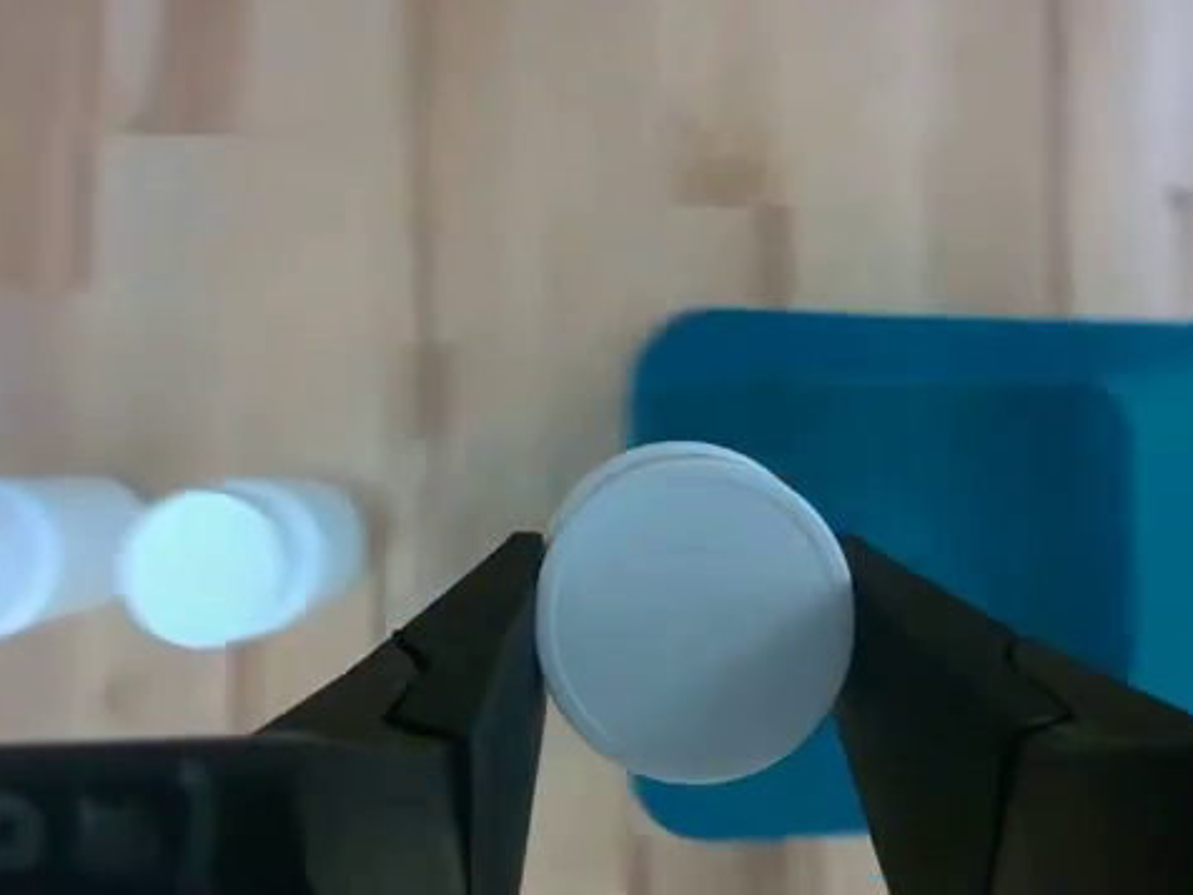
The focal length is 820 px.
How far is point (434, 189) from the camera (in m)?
0.264
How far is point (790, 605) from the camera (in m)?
0.092
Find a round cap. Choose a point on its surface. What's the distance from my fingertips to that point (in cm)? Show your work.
Where the fingertips would meet: at (702, 576), depth ≈ 10.9 cm
Round cap: at (695, 602), depth ≈ 9.2 cm
Forward = object depth - fingertip depth = 9.2 - 10.9 = -1.7 cm
Right of the fingertips ≈ -0.2 cm
Down from the fingertips ≈ 0.0 cm
Straight-line distance = √(forward² + right² + down²) = √((-1.7)² + (-0.2)² + 0.0²) = 1.7 cm
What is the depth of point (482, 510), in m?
0.261
